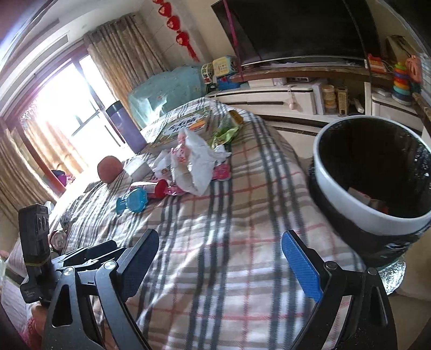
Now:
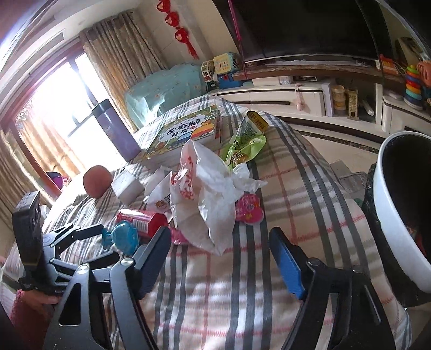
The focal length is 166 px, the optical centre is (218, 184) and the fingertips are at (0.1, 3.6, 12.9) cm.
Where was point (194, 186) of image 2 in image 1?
[186, 153]
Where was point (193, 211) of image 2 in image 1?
[185, 171]
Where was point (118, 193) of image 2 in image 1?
[130, 173]
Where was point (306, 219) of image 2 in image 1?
[259, 176]
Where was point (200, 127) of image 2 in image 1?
[195, 123]
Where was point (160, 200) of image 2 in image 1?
[164, 168]
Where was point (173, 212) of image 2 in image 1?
[172, 173]
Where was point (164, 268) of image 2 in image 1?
[164, 214]
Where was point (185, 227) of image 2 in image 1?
[180, 180]
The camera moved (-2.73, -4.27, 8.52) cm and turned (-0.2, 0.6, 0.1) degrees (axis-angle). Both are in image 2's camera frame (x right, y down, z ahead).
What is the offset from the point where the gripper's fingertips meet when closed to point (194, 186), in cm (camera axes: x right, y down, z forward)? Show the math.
Match in image 1: (186, 153)
Lens distortion: small
Corrected for the turn = (186, 153) rotated by (0.2, -0.6, -0.1) degrees = (184, 152)
Shift in y = 152 - 186 = -34 px
Pixels from centre = 152 - 184 = -32 px
Depth = (focal length · move down - pixels from centre · move ahead) / shift = (166 · (-4.27) - (-32) · 8.52) / (-34) = (-708.82 - (-272.64)) / (-34) = -436.18 / (-34) = 12.8 cm
Right of the camera = (x - centre x) · depth / focal length = (194 - 218) · 12.8 / 166 = -1.9 cm
Down from the camera = (y - centre y) · depth / focal length = (186 - 184) · 12.8 / 166 = 0.2 cm
Offset = (right, down, depth) - fingertips = (-1.9, 0.2, 12.8) - (0.1, 3.6, 12.9) = (-2.0, -3.4, -0.1) cm
Between the fingers? no
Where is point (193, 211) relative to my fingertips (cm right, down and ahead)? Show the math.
Match in image 1: (185, 171)
Lens distortion: small
Corrected for the turn = (185, 171) rotated by (0.2, -0.6, -0.1) degrees = (183, 170)
Shift in y = 170 - 211 = -41 px
Pixels from centre = 170 - 184 = -14 px
Depth = (focal length · move down - pixels from centre · move ahead) / shift = (166 · (-4.27) - (-14) · 8.52) / (-41) = (-708.82 - (-119.28)) / (-41) = -589.54 / (-41) = 14.4 cm
Right of the camera = (x - centre x) · depth / focal length = (193 - 218) · 14.4 / 166 = -2.2 cm
Down from the camera = (y - centre y) · depth / focal length = (211 - 184) · 14.4 / 166 = 2.3 cm
Offset = (right, down, depth) - fingertips = (-2.2, 2.3, 14.4) - (0.1, 3.6, 12.9) = (-2.3, -1.3, 1.5) cm
Between the fingers? no
